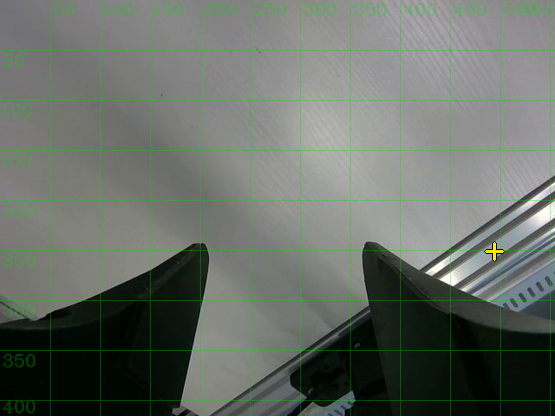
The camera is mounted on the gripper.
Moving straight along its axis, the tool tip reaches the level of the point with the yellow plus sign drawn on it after 118 millimetres.
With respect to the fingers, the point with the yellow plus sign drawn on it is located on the right.
